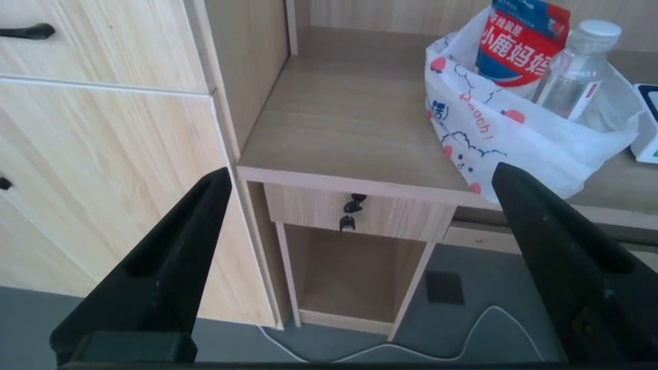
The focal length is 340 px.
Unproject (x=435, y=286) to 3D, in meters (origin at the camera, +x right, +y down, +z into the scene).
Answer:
(0.312, 0.273, 1.014)

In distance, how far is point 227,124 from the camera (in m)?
0.425

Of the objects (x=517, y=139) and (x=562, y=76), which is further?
(x=517, y=139)

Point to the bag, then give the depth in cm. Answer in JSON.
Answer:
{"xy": [463, 123], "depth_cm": 43.1}

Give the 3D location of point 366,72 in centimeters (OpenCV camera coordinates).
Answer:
(6.4, -21.8, 60.4)

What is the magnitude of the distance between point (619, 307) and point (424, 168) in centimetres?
39.6

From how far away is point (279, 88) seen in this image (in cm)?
56.8

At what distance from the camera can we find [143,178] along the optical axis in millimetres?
498

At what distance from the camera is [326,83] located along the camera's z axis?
0.579m

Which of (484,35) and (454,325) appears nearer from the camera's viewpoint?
(484,35)

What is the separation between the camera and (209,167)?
0.461 meters

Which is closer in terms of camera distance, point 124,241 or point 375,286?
point 124,241

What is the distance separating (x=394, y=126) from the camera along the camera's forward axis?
51.1cm

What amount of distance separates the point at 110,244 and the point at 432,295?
828mm

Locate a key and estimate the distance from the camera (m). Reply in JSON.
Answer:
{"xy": [353, 211], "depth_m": 0.475}

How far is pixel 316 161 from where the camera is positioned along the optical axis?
18.17 inches

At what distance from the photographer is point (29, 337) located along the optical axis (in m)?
0.920

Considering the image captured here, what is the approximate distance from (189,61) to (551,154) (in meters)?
0.403

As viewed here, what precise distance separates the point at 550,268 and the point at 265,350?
3.093 ft
